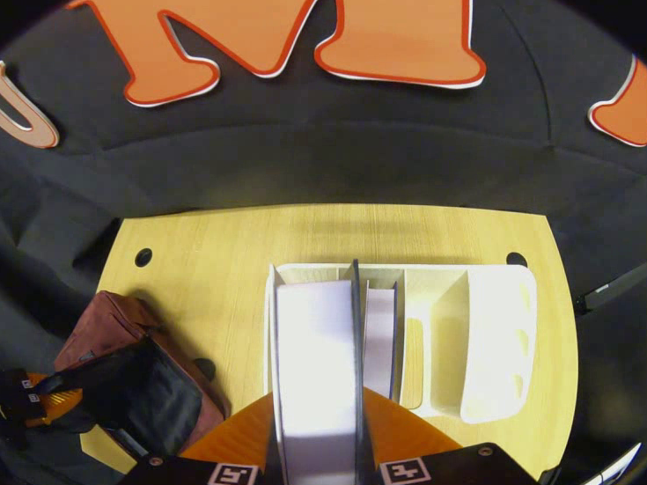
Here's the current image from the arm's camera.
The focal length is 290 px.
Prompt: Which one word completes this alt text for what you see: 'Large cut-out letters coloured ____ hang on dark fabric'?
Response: Orange

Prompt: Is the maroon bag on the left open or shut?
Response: Open

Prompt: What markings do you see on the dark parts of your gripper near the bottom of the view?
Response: They have square black-and-white patterned tags on them.

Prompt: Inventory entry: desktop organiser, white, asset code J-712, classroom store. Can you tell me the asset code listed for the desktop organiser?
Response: J-712

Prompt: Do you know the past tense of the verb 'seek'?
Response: The past tense of 'seek' is 'sought'.

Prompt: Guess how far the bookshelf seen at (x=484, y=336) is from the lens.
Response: 290mm.

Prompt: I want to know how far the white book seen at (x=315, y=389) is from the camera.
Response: 100mm.

